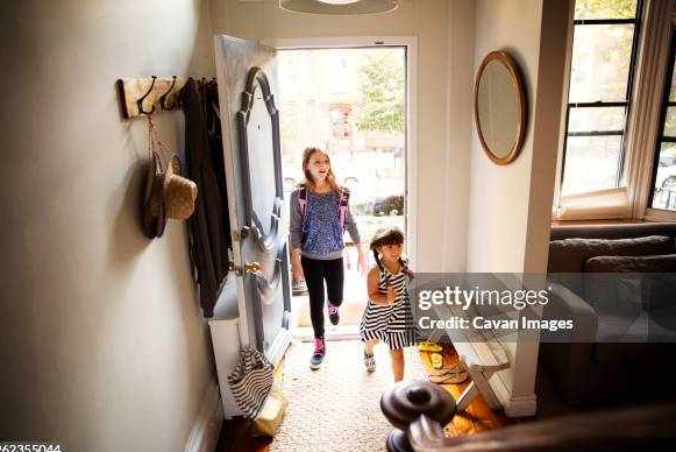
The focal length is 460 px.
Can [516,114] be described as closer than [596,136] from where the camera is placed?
Yes

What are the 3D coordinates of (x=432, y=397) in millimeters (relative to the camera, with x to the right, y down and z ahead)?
(96, 174, 464)

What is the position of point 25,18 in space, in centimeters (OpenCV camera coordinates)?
(-70, -47, 103)

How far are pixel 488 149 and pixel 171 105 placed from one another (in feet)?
5.78

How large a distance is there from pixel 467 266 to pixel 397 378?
1.08 meters

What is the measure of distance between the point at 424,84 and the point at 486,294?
56.3 inches

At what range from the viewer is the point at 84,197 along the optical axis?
4.09ft

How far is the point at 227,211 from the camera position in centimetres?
238

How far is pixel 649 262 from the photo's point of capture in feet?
8.88

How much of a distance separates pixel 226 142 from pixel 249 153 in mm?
285

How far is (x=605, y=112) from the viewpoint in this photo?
3.39 m

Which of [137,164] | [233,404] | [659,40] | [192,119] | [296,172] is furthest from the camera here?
[296,172]

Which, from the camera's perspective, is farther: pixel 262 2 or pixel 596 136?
pixel 596 136

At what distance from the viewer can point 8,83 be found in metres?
0.97

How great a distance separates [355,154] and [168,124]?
4.58 meters

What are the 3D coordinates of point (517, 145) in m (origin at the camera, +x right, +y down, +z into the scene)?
(0.88, -0.40, 2.25)

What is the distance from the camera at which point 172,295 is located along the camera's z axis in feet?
6.30

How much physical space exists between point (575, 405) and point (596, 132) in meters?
2.00

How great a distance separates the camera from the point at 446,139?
312cm

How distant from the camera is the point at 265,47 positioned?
8.69 ft

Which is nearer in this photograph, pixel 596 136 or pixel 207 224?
pixel 207 224

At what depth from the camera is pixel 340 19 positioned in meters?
2.90

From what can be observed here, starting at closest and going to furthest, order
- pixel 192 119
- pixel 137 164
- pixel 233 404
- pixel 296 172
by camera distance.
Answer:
pixel 137 164 → pixel 192 119 → pixel 233 404 → pixel 296 172
